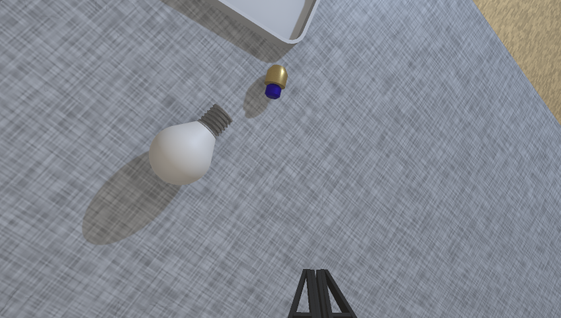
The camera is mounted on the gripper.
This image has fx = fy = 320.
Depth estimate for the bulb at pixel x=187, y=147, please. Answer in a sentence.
The picture puts the bulb at pixel x=187, y=147 at a depth of 28.0 cm.
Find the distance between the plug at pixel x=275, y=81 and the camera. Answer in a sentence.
Along the camera's viewing axis, the plug at pixel x=275, y=81 is 34.7 cm out.
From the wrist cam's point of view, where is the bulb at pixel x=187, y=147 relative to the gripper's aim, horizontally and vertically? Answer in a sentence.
The horizontal and vertical correction to target the bulb at pixel x=187, y=147 is 9.8 cm to the left and 0.8 cm up.
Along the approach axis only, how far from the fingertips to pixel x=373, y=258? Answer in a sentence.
The axial distance from the jaws to pixel x=373, y=258 is 21.7 cm.
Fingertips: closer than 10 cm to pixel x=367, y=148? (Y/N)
N.
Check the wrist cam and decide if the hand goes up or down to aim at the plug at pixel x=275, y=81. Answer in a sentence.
In the wrist camera frame, the gripper points at the plug at pixel x=275, y=81 by going up.
